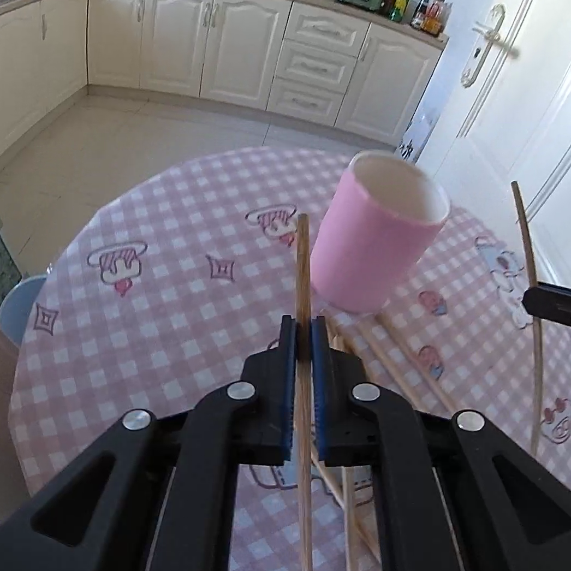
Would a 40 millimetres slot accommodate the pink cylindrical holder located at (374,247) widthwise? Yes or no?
No

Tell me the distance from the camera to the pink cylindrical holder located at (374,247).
224 millimetres

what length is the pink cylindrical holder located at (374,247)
133 millimetres

